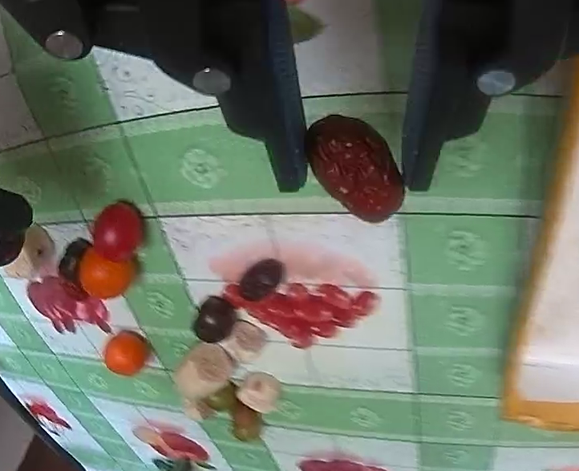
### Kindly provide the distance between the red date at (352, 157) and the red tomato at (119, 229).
approx. 178 millimetres

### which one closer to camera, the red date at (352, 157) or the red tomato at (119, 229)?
the red date

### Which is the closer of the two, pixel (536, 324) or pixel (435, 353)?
pixel (536, 324)

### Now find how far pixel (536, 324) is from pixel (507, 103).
approx. 126 millimetres

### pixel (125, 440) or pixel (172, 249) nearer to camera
pixel (172, 249)

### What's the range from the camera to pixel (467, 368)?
approx. 276 millimetres

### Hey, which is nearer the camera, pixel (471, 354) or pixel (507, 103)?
pixel (507, 103)

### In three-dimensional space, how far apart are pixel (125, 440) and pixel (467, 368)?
approx. 402 millimetres

